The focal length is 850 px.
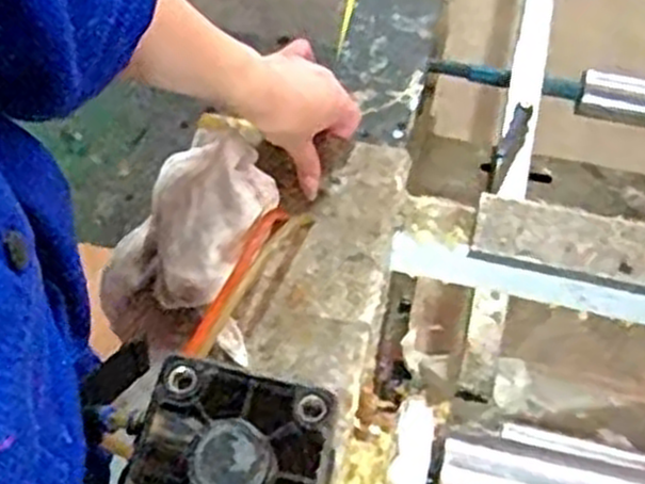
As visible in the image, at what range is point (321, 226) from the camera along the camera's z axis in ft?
2.207

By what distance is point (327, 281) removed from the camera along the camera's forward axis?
0.656 meters

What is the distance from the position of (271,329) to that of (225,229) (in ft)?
0.291

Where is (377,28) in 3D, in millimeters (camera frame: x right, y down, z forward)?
(76, -293, 1176)

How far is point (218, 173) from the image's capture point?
1.998 ft

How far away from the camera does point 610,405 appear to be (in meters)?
1.164

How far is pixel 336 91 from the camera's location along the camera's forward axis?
64.3cm

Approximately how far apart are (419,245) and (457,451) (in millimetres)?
192

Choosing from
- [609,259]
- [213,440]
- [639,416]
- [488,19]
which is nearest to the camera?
[213,440]

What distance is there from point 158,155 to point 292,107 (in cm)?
151.6

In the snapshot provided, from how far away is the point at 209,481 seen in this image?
0.424m

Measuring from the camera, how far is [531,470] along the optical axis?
78.4 cm

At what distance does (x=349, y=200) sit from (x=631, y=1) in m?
1.857

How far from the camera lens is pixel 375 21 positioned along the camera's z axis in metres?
1.181

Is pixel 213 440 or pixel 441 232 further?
pixel 441 232

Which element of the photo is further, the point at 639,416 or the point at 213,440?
the point at 639,416

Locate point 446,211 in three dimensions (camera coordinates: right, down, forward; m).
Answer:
(0.106, -0.026, 0.739)

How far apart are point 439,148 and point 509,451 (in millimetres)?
545

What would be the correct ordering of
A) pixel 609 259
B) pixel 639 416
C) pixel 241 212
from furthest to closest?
pixel 639 416
pixel 609 259
pixel 241 212

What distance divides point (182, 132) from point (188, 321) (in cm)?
148.2

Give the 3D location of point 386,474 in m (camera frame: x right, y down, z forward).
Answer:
(0.055, 0.202, 0.744)

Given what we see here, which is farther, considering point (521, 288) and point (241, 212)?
point (521, 288)

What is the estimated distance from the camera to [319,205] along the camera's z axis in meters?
0.682
